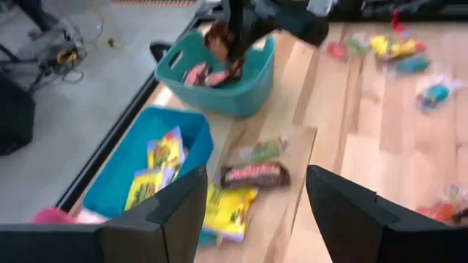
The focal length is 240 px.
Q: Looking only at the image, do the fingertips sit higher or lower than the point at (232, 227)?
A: higher
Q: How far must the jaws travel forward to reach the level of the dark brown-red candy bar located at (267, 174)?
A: ~19.3 cm
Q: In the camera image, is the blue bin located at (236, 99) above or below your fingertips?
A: above
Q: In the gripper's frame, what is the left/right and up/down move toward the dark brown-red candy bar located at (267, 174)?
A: right 3.2 cm, down 11.0 cm
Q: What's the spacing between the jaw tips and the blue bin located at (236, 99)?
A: ~26.6 cm
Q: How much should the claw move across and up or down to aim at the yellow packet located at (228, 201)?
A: left 2.1 cm, down 14.7 cm
